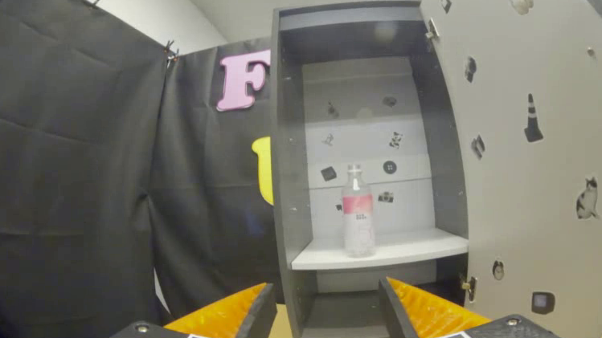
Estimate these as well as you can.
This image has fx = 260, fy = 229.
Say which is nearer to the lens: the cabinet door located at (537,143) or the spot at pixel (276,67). cabinet door located at (537,143)
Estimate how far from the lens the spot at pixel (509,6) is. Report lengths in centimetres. 18.3
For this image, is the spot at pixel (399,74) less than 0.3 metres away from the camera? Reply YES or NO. NO.
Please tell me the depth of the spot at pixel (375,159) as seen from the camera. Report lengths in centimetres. 79.6
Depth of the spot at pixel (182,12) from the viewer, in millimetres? 2055
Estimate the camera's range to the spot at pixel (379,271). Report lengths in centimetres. 72.4
